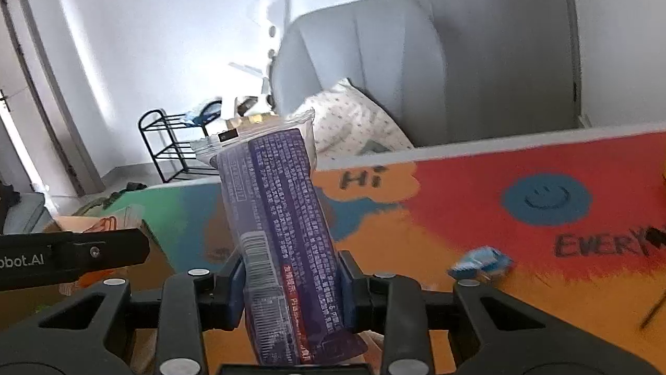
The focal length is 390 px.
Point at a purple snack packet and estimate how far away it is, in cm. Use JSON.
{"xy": [279, 215], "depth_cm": 13.0}
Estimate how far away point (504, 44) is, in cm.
164.4
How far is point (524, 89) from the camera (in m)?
1.708
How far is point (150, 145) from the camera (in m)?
2.458
